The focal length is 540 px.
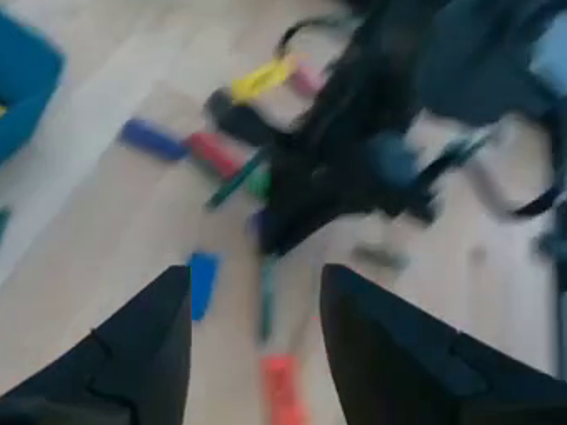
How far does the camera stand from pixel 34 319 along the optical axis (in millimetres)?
308

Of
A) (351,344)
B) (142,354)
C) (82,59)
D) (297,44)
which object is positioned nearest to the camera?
(142,354)

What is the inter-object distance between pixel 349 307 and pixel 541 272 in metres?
0.53

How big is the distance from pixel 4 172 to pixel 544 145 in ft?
2.05

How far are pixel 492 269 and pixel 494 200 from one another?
90mm

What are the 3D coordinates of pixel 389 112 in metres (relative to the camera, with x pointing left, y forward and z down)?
(-0.062, 0.335, -0.060)

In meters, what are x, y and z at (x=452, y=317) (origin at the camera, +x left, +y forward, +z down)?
(-0.139, 0.478, 0.088)

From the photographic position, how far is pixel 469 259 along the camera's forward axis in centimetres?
52.6

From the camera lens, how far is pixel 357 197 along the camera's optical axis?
1.134 feet

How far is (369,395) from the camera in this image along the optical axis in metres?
0.09

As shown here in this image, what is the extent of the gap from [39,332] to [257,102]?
0.29m

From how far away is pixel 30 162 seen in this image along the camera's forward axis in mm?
358

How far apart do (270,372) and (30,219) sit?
7.43 inches

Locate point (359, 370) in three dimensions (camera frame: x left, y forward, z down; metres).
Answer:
(-0.012, 0.089, 0.025)

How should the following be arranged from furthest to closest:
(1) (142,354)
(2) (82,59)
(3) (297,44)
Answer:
(3) (297,44) > (2) (82,59) > (1) (142,354)

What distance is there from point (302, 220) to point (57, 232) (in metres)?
0.17

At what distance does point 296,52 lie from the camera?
570 mm

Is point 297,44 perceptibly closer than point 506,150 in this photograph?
Yes

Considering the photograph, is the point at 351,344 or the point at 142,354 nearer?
the point at 142,354

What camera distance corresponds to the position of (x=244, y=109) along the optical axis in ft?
1.19

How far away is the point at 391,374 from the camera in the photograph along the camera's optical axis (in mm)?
78

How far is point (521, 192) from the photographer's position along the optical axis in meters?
0.63

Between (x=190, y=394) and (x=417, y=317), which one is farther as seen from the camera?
(x=190, y=394)
